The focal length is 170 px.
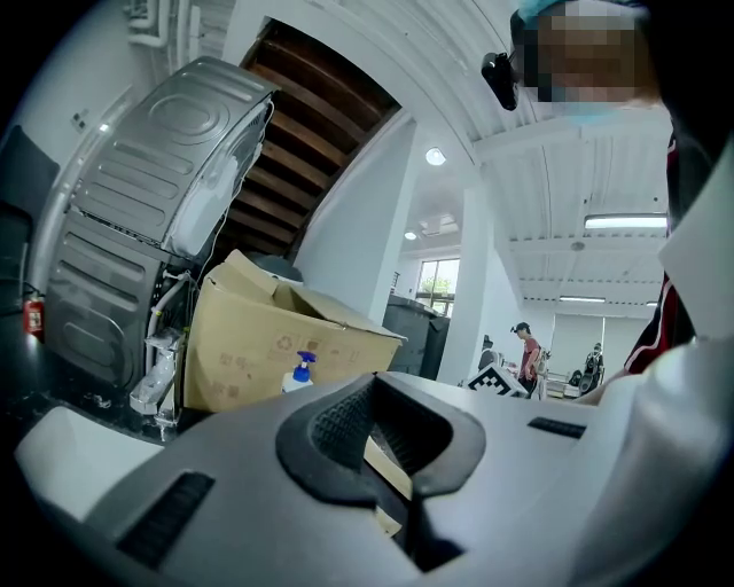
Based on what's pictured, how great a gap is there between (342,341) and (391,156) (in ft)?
4.532

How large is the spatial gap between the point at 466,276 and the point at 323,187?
1.554 m

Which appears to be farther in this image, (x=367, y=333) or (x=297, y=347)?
(x=367, y=333)

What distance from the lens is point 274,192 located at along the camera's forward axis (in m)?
1.447

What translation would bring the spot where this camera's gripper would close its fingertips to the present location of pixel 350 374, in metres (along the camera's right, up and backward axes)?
(-0.059, -0.176, -0.336)

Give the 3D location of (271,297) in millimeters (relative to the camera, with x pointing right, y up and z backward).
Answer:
(-445, -29, -728)

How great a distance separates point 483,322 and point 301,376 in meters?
1.363

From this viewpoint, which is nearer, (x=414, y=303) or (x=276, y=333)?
(x=276, y=333)

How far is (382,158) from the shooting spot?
1231 mm

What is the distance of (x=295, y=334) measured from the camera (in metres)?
0.346

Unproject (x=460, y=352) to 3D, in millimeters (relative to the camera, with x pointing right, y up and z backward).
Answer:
(699, -470, -1192)

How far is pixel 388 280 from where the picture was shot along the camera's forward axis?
2.777ft

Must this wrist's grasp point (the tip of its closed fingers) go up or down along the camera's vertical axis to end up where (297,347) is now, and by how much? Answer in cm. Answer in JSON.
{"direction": "down", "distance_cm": 7.1}

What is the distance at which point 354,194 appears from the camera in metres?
1.388

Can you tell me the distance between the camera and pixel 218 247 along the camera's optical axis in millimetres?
1654

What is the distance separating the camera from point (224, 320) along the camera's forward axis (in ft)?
0.886

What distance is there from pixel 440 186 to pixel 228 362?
3.234 metres

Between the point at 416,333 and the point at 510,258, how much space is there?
118.82 inches

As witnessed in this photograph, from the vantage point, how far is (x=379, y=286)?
31.81 inches

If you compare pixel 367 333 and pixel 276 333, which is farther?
pixel 367 333

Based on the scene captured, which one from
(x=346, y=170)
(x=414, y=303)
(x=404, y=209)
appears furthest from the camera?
(x=346, y=170)

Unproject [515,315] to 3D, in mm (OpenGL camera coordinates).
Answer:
(4711, -796, -4565)

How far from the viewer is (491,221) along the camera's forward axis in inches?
54.01

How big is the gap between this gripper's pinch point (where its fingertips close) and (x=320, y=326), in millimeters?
291

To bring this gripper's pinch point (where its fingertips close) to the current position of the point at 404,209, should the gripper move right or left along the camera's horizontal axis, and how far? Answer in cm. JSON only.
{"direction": "right", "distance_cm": 19.2}

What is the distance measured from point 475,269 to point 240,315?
59.95 inches

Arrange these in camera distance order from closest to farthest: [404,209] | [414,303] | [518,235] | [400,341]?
1. [400,341]
2. [404,209]
3. [414,303]
4. [518,235]
